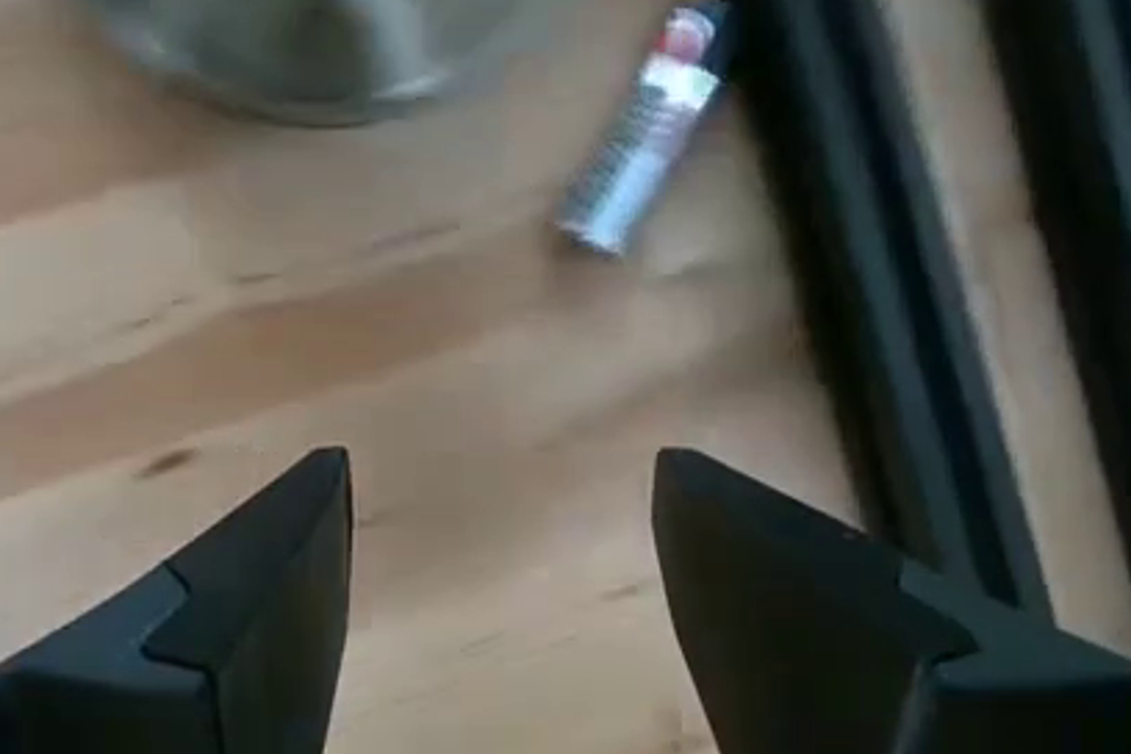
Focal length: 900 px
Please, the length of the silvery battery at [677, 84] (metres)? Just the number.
0.053
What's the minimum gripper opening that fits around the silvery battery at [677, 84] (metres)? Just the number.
0.013
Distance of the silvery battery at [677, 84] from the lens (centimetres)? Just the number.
16.6
